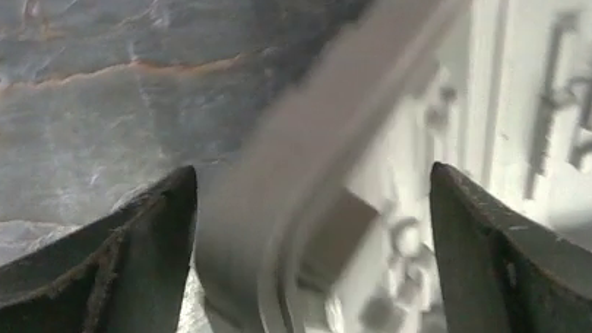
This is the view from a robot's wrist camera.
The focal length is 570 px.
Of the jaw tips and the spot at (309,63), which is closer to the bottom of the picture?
The jaw tips are nearer the bottom of the picture than the spot at (309,63).

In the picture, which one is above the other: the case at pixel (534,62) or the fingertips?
The case at pixel (534,62) appears above the fingertips in the picture.

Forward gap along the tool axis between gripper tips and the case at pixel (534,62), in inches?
The case at pixel (534,62) is 3 in ahead.

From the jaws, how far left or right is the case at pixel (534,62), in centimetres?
Estimate: 9 cm right.

